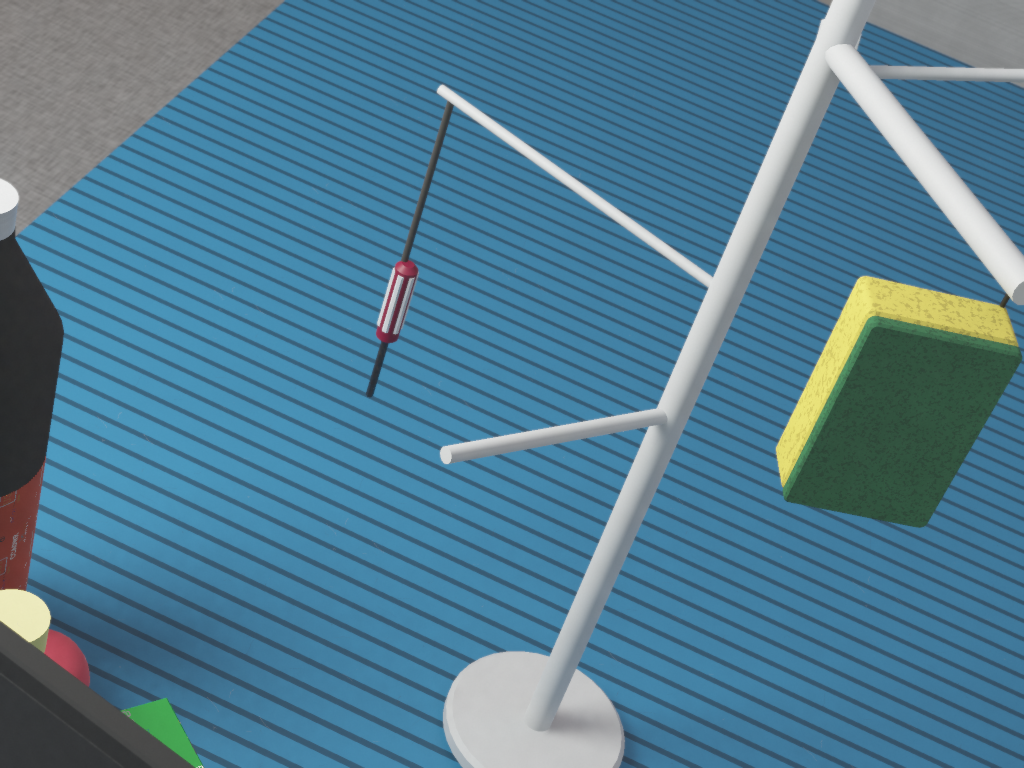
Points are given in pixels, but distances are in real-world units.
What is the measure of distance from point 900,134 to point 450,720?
48.3 cm

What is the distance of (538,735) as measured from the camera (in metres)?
1.07

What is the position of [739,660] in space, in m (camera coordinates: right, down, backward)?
(0.147, 0.179, -1.183)

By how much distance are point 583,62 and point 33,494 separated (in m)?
0.92

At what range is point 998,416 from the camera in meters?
1.47

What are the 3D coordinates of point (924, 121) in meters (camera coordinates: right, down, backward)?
(0.409, -0.260, -1.814)

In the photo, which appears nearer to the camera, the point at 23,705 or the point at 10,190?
the point at 23,705

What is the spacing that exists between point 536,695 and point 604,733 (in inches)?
2.16

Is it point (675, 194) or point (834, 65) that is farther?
point (675, 194)

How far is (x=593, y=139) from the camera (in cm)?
161.9

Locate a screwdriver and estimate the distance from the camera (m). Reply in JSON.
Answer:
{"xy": [393, 313], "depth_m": 1.007}

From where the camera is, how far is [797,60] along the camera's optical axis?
1.84m

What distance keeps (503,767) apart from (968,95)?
3.580 feet

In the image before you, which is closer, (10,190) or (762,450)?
(10,190)

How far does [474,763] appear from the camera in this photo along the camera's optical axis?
3.433 ft

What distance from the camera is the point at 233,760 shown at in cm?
101.8

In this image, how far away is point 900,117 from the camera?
2.427 feet

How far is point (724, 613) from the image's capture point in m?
1.21
